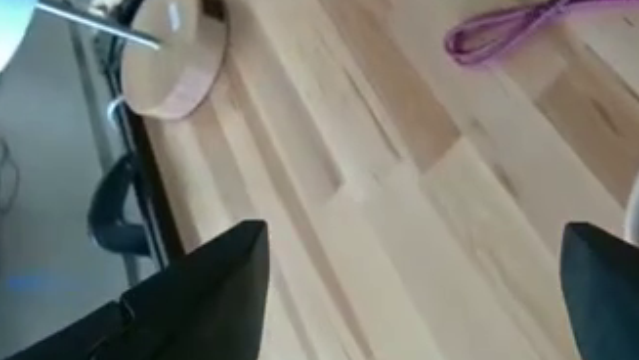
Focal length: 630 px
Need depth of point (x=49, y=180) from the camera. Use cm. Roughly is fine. Roughly 321 cm
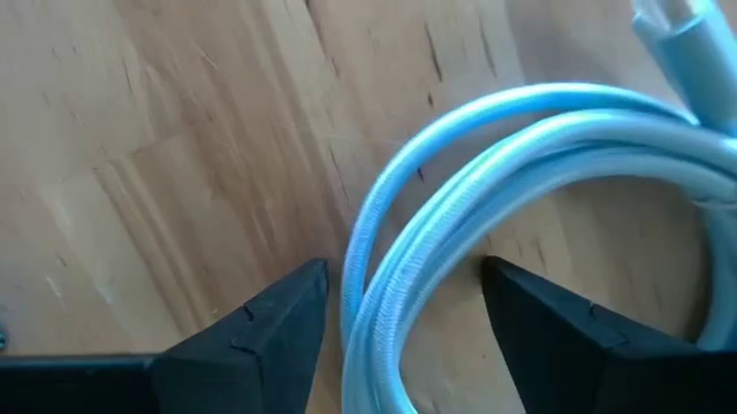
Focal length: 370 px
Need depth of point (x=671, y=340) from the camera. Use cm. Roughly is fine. Roughly 6 cm
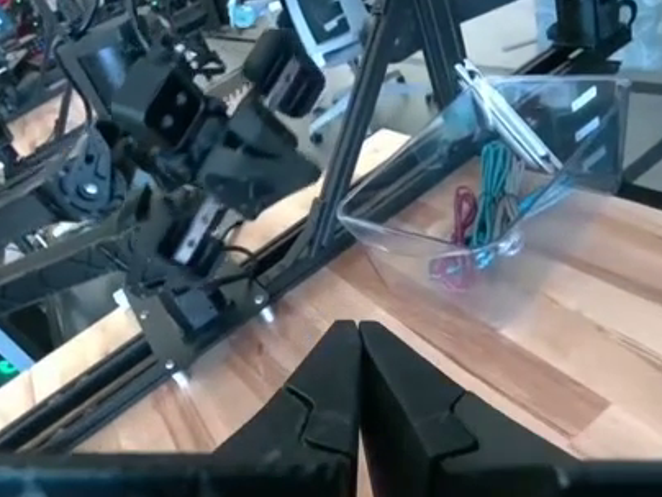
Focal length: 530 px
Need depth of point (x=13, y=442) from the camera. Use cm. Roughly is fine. Roughly 50 cm
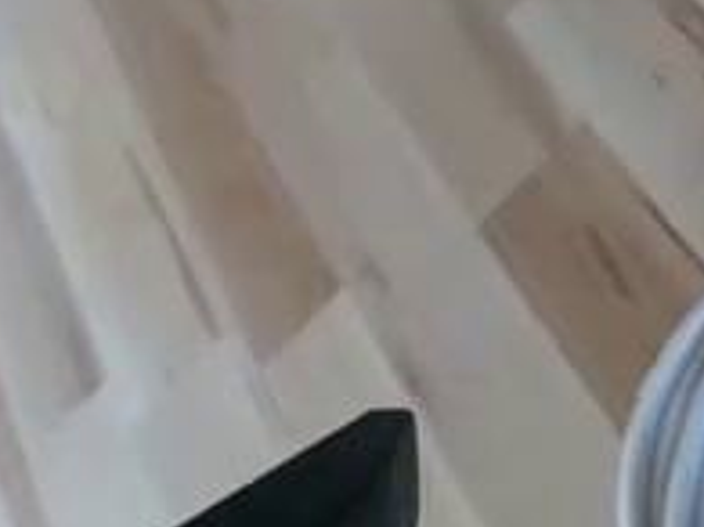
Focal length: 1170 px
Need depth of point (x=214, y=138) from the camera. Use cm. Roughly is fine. Roughly 42 cm
